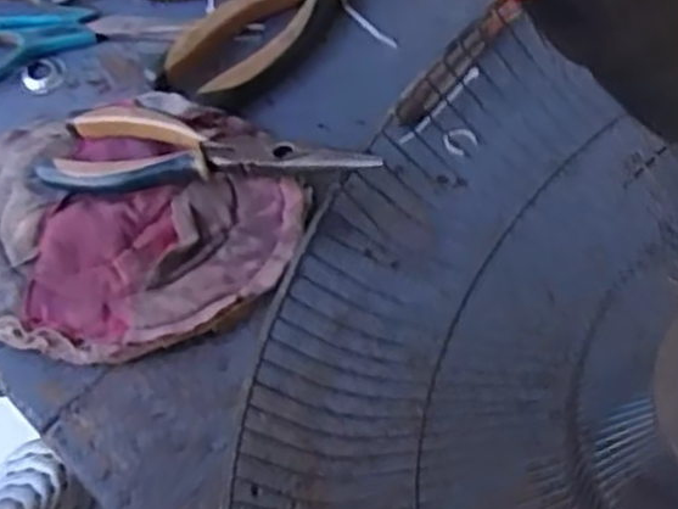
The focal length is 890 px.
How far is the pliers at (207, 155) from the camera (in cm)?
48.9
